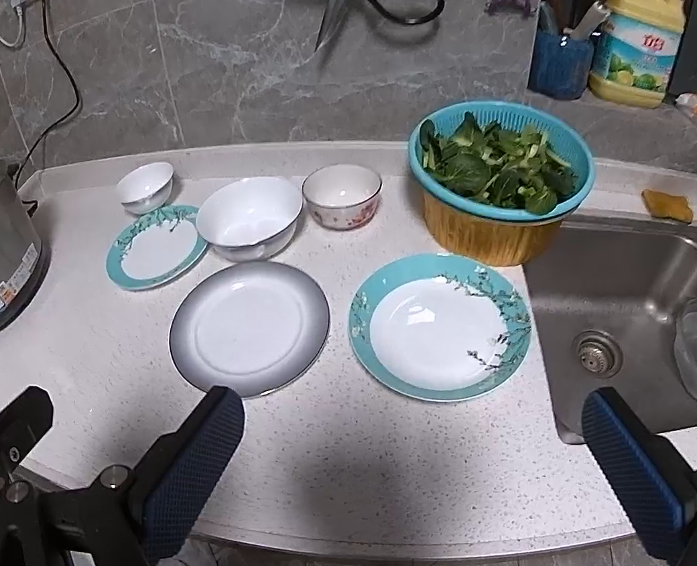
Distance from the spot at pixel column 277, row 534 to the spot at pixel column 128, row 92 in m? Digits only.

0.740

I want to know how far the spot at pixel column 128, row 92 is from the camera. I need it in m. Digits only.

0.628

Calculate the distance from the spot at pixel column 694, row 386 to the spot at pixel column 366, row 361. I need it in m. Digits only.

0.631

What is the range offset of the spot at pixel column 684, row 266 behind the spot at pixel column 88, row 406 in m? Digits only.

0.184

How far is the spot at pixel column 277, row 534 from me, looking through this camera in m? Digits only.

0.335

